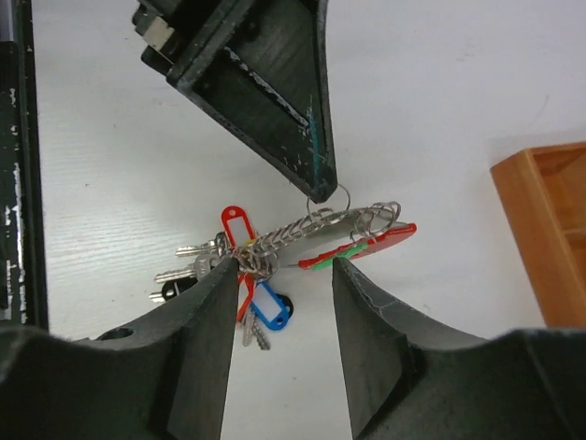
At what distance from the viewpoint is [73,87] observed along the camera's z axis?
0.316m

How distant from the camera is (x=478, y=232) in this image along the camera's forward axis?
1.206ft

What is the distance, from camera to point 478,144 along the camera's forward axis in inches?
15.75

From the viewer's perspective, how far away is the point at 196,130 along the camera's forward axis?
1.083 ft

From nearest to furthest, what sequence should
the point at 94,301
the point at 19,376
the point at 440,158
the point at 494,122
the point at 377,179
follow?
the point at 19,376 < the point at 94,301 < the point at 377,179 < the point at 440,158 < the point at 494,122

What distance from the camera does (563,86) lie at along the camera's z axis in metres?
0.456

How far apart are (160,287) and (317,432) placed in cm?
16.8

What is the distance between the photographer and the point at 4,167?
28.3 centimetres

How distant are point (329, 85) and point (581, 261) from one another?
1.058ft

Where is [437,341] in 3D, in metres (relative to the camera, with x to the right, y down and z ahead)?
(0.027, 0.023, 0.067)

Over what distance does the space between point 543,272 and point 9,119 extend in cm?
49.3

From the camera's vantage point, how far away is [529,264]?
36.2 cm

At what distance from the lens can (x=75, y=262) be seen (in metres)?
0.278

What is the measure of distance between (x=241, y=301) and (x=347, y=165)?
16.2cm

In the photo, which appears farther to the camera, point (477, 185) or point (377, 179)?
point (477, 185)

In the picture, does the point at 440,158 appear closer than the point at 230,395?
No

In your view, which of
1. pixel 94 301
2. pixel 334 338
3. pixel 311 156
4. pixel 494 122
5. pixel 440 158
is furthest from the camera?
pixel 494 122

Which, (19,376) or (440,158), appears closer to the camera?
(19,376)

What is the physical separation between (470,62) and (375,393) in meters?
0.466

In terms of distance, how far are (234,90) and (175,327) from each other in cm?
10.7

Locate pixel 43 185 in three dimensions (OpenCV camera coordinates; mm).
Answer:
(-200, -28, 288)

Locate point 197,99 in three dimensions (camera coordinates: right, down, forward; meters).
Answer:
(-0.038, -0.048, 0.144)

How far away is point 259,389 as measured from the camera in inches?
11.08
